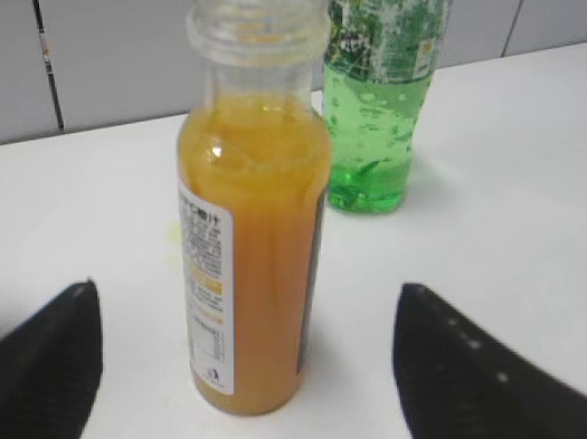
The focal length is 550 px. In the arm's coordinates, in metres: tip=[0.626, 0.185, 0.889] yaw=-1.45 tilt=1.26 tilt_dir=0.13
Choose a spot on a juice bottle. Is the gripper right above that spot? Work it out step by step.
Juice bottle: at (254, 204)
Spot straight below the gripper: below the picture
Error right in the picture ≈ 0.003 m
Error up in the picture ≈ 0.054 m
Picture right, in the arm's axes = (cos(yaw), sin(yaw)) = (cos(-1.45), sin(-1.45)) = (0.121, -0.993)
Picture up, in the arm's axes = (-sin(yaw), cos(yaw)) = (0.993, 0.121)
Move = error right × picture right + error up × picture up = 0.003 × (0.121, -0.993) + 0.054 × (0.993, 0.121) = (0.054, 0.004) m
Target = tip + move = (0.626, 0.185) + (0.054, 0.004) = (0.680, 0.189) m
Distance to move = √(0.054² + 0.004²) = 0.054 m
Lined up (within 0.02 m)? 0.054 ≥ 0.02, so no
